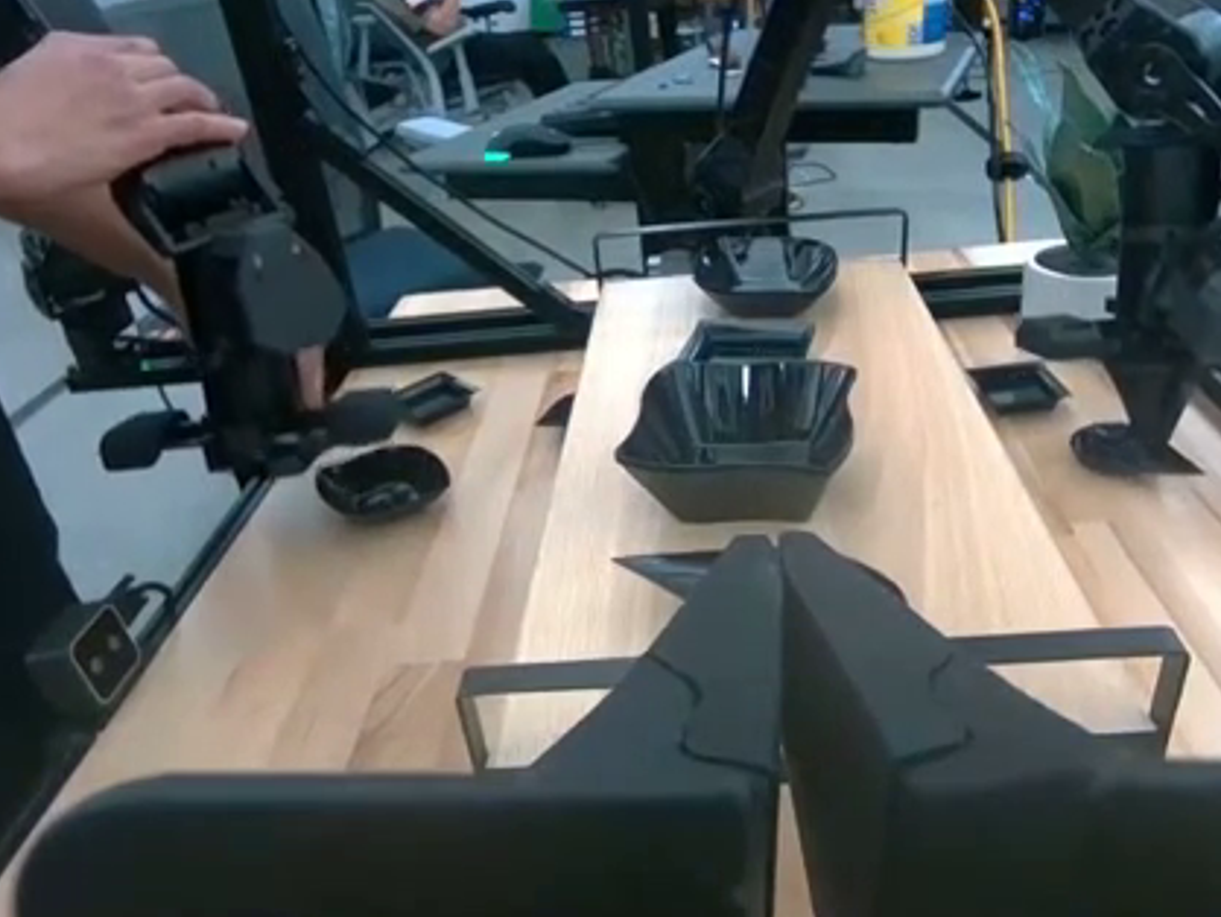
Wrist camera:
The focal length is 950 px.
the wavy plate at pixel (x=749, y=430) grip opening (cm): 8.8
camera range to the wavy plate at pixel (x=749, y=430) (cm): 39.5
